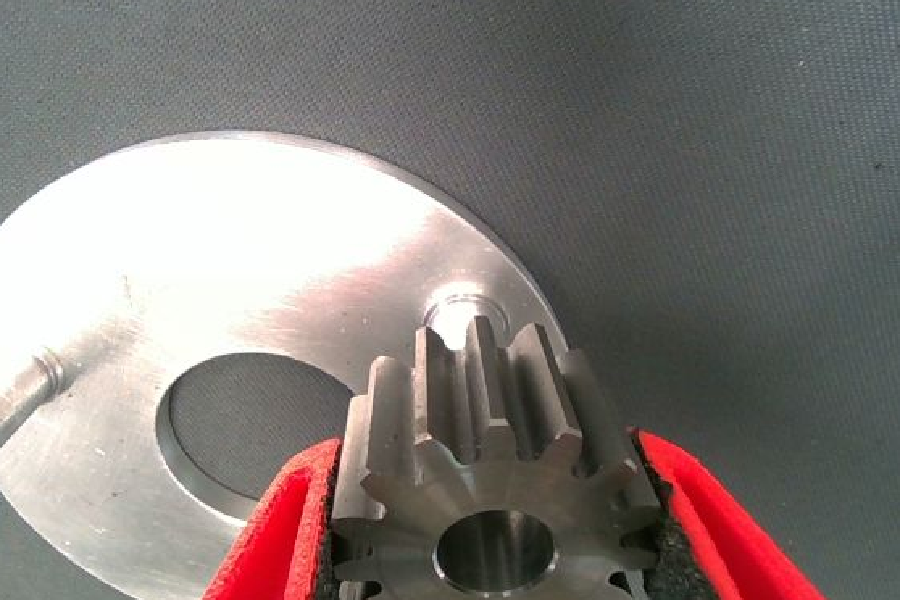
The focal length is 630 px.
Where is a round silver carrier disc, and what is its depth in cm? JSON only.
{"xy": [178, 254], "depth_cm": 11.7}
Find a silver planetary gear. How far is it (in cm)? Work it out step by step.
Pixel: (494, 497)
Endpoints: (340, 468), (658, 508)
Span in the image = sqrt((658 - 340)**2 + (508 - 468)**2) = 321 px
Physical span ~ 4.0 cm
Depth = focal length * physical span / span in the image = 630 * 4.0 / 321 = 7.9 cm
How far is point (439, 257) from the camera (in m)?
0.116
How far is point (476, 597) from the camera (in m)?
0.082
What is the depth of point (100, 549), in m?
0.156
